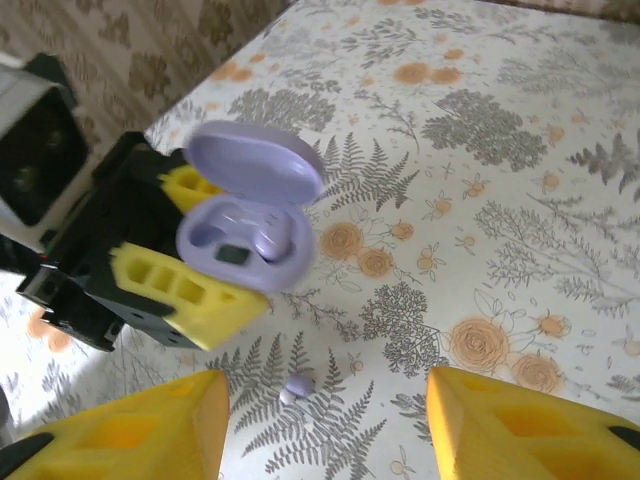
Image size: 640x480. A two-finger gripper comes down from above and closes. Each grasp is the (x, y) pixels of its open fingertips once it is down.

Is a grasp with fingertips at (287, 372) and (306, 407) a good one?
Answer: Yes

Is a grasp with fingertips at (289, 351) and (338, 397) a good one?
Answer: No

